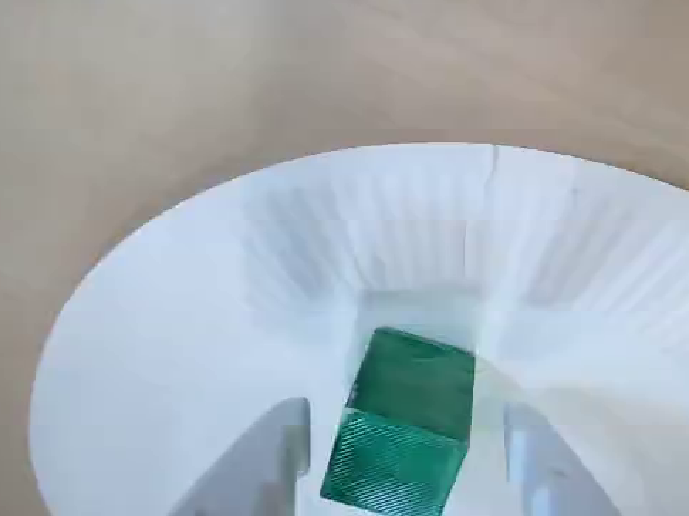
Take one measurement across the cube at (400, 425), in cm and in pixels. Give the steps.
Physical size ≈ 2.2 cm
Edges: (346, 409), (469, 445)
Size in pixels = √((469 - 346)² + (445 - 409)²) = 128 px
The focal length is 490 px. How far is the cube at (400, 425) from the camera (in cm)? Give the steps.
Depth = focal length · physical size / size in pixels = 490 · 2.2 / 128 = 8.4 cm
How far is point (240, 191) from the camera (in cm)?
9.3
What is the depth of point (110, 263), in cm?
10.4
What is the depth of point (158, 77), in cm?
9.0
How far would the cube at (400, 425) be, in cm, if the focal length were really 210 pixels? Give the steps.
Depth = focal length · physical size / size in pixels = 210 · 2.2 / 128 = 3.6 cm
